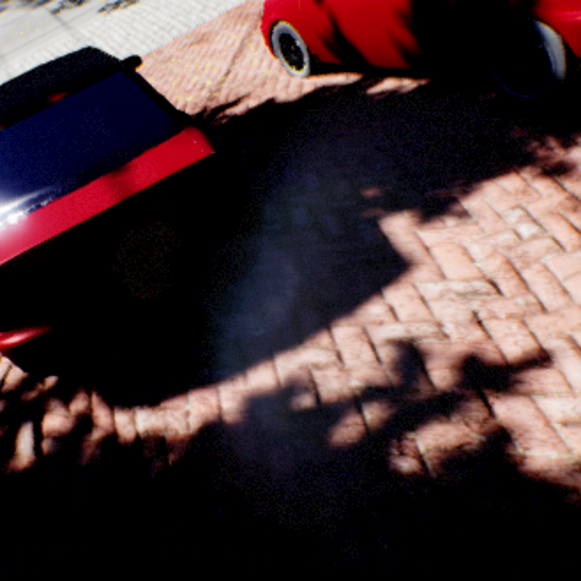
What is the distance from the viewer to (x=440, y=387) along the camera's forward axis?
300 centimetres

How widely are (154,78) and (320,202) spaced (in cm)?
603

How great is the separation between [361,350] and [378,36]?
130 inches

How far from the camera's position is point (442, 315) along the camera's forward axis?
334cm

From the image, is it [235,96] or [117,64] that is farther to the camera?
[235,96]

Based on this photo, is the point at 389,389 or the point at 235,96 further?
the point at 235,96

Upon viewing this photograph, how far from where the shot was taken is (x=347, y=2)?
532 cm

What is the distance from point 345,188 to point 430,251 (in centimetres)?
105

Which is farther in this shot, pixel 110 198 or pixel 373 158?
pixel 373 158

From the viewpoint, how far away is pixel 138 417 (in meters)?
3.35

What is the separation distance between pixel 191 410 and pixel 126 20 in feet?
38.2

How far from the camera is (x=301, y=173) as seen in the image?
4874mm

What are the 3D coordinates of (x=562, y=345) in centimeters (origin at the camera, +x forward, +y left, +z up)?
(300, -127, -26)

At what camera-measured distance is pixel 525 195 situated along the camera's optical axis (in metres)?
3.84

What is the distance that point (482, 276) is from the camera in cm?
347

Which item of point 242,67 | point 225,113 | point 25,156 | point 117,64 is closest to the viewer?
point 25,156

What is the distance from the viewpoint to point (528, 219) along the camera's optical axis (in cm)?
368

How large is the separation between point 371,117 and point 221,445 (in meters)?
3.42

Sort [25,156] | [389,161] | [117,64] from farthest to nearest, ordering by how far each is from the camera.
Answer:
1. [389,161]
2. [117,64]
3. [25,156]

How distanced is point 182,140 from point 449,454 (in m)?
2.23

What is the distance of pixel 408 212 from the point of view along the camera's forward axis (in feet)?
13.4

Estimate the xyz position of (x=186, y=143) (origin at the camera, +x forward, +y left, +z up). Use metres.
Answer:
(3.31, 0.63, 0.88)

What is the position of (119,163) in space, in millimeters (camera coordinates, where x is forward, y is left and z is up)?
(3280, 1040, 773)
